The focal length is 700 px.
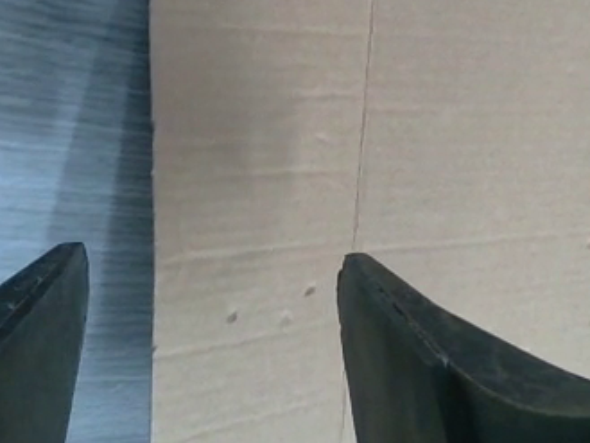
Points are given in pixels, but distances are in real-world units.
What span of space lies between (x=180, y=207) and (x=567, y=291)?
5.49 inches

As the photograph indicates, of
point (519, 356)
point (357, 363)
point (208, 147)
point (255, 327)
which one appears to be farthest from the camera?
point (255, 327)

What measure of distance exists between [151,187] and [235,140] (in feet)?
0.087

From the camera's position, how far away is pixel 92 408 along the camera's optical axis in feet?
0.741

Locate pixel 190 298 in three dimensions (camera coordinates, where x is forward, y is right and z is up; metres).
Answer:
(0.191, -0.028, -0.021)

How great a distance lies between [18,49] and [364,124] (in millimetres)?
93

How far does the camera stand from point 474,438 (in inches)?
2.90

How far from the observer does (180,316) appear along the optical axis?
0.191 metres

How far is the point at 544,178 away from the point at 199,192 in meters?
0.111

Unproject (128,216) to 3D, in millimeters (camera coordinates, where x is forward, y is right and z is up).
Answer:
(189, -46, 1)

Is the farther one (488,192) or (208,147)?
(488,192)

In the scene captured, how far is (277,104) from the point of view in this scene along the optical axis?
18.3 cm

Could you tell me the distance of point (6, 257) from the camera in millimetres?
180

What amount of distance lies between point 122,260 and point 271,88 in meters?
0.065

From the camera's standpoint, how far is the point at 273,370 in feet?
0.679

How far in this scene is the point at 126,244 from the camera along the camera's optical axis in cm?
19.4

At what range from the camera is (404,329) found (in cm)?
10.1

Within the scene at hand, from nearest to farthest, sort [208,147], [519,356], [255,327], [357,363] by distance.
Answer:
[519,356], [357,363], [208,147], [255,327]

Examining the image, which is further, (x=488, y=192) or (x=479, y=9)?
(x=488, y=192)

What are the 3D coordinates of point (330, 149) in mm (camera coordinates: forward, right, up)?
(193, 9, 20)

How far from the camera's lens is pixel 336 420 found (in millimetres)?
221

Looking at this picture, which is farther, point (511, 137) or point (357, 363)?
point (511, 137)

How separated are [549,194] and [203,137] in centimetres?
11.6
